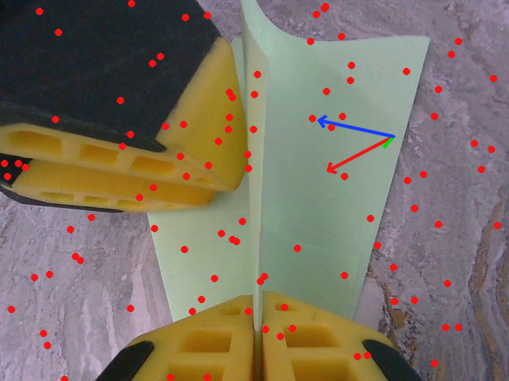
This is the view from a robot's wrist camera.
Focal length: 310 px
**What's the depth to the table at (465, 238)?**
3.8 inches

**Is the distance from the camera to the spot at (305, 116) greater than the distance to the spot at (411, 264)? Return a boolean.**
True

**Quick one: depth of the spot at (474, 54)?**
4.9 inches

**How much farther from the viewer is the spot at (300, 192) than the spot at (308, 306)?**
1.5 inches

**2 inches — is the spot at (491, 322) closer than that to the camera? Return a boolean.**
False

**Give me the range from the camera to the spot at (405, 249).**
4.0 inches

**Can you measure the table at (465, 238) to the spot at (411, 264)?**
0.7 inches

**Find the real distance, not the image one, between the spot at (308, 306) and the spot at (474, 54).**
4.8 inches

